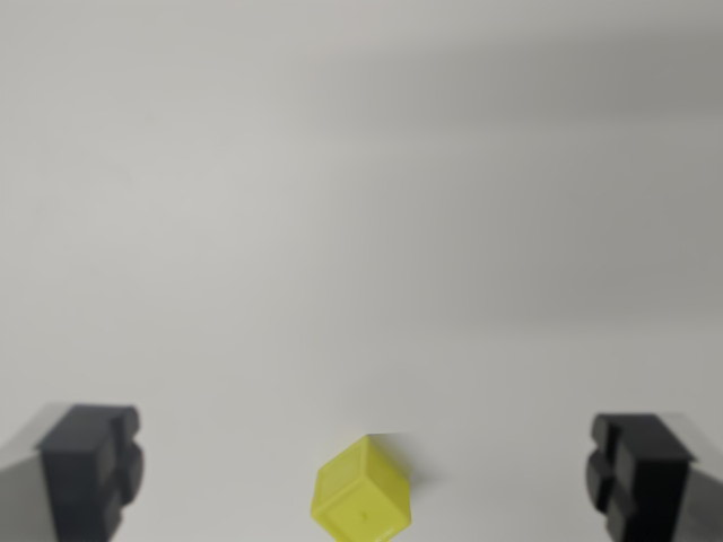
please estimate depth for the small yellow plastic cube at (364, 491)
42.0 centimeters
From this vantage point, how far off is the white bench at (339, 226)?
42.0 centimeters
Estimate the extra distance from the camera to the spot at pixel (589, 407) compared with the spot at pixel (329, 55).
6.4 centimeters
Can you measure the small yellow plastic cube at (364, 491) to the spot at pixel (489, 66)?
31.3 centimeters
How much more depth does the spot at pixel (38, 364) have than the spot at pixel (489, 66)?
6.9 centimeters
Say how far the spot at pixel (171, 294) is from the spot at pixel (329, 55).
21.1 centimeters
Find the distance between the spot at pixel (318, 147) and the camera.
40.5 centimeters
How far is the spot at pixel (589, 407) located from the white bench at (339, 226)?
24.2 centimeters
